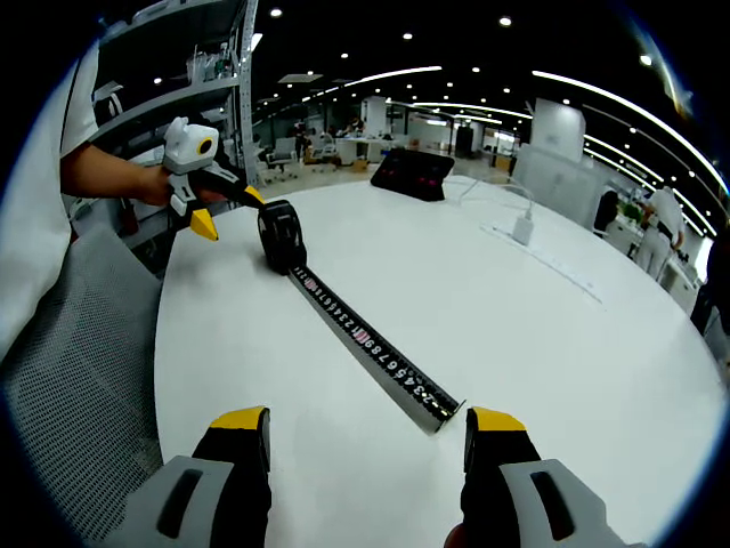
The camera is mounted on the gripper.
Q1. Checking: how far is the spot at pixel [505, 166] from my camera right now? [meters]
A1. The spot at pixel [505, 166] is at a depth of 4.040 metres.

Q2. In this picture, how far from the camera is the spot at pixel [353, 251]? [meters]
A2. From the lens, the spot at pixel [353, 251] is about 0.331 metres away.

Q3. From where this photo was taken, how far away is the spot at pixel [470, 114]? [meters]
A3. Along the camera's viewing axis, the spot at pixel [470, 114] is 4.170 metres out.

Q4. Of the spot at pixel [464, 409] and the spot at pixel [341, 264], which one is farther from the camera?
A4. Of the spot at pixel [341, 264] and the spot at pixel [464, 409], the more distant from the viewpoint is the spot at pixel [341, 264].

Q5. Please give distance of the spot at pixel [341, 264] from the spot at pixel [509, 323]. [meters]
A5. The distance separating the spot at pixel [341, 264] and the spot at pixel [509, 323] is roughly 0.212 metres.

